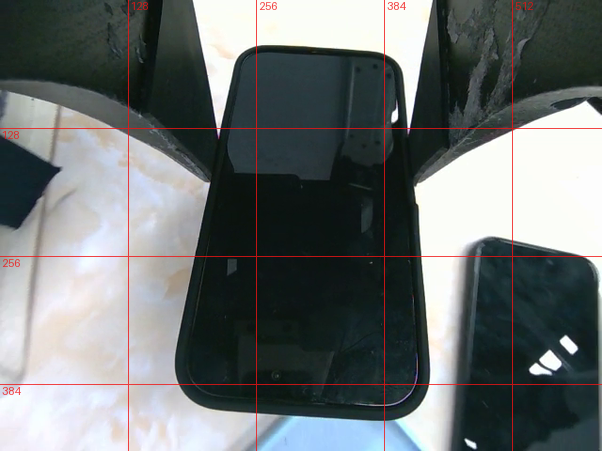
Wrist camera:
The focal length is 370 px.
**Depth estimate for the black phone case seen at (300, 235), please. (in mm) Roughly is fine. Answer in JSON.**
{"estimate_mm": 125}

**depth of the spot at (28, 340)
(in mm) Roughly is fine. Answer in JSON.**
{"estimate_mm": 180}

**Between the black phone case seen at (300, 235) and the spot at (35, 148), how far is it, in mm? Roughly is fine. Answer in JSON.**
{"estimate_mm": 167}

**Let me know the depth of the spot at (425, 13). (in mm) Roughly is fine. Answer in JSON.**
{"estimate_mm": 258}

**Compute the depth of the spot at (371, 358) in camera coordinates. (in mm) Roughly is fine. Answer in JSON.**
{"estimate_mm": 109}

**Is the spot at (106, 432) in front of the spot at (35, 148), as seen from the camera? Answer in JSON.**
{"estimate": true}

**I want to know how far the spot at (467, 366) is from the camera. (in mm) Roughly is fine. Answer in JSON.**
{"estimate_mm": 185}

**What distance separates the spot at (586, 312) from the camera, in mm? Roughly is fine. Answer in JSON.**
{"estimate_mm": 196}

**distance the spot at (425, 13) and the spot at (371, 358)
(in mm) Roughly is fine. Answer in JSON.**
{"estimate_mm": 249}

